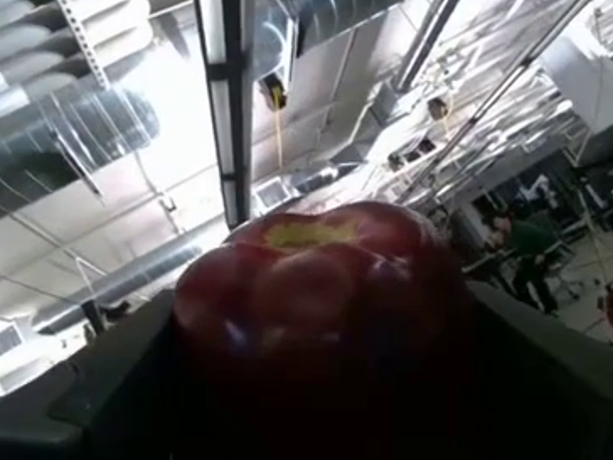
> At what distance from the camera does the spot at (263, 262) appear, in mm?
Around 89 millimeters.
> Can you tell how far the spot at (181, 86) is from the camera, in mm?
The camera is 3156 millimeters from the spot at (181, 86).
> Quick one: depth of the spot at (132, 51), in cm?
Around 268.9 centimeters.
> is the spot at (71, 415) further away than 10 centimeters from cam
No.
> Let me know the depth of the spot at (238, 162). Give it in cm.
334.9 centimeters.
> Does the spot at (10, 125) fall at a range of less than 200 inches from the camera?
Yes.
